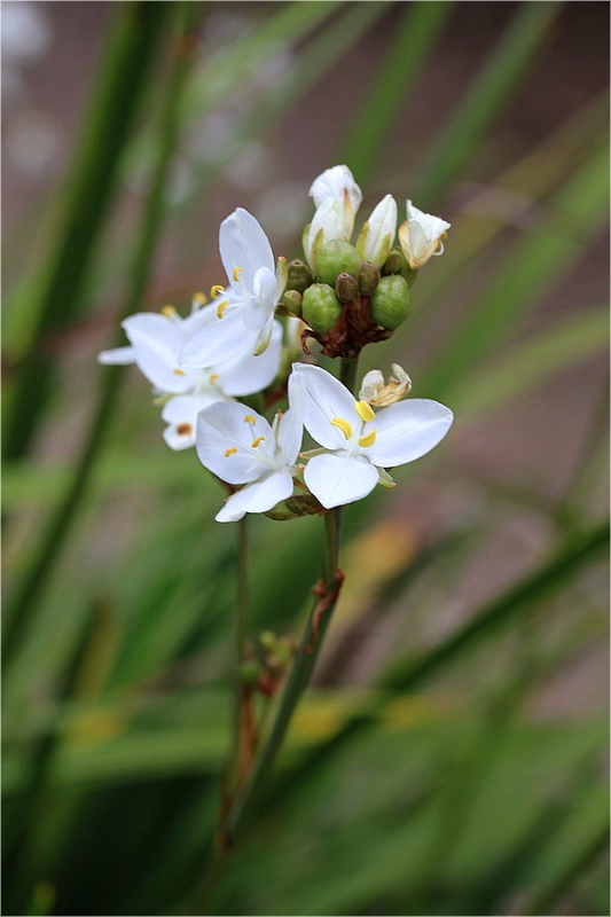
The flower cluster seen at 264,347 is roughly 5.6 centimetres across.
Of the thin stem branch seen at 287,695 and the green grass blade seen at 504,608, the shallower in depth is the thin stem branch.
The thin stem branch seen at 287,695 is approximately 0.3 centimetres in width.
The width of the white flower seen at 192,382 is 2.5 centimetres.
